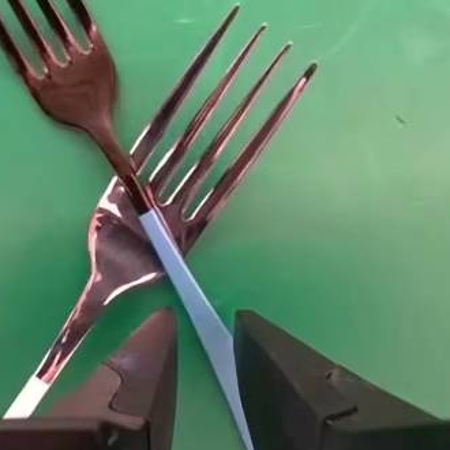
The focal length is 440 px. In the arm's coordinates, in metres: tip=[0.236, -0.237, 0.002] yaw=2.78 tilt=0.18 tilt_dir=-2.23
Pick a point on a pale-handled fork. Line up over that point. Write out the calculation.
Pale-handled fork: pixel (195, 314)
Where the gripper would land: (202, 316)
Error right in the picture ≈ -0.002 m
Error up in the picture ≈ 0.000 m
Picture right, in the arm's axes = (cos(yaw), sin(yaw)) = (cos(2.78), sin(2.78)) = (-0.935, 0.354)
Picture up, in the arm's axes = (-sin(yaw), cos(yaw)) = (-0.354, -0.935)
Move = error right * picture right + error up * picture up = -0.002 * (-0.935, 0.354) + 0.000 * (-0.354, -0.935) = (0.002, -0.001) m
New position = tip + move = (0.236, -0.237) + (0.002, -0.001) = (0.238, -0.238) m
Length of the move = sqrt(0.002^2 + (-0.001)^2) = 0.002 m
Lined up to begin with (within 0.02 m)? 0.002 < 0.02, so yes
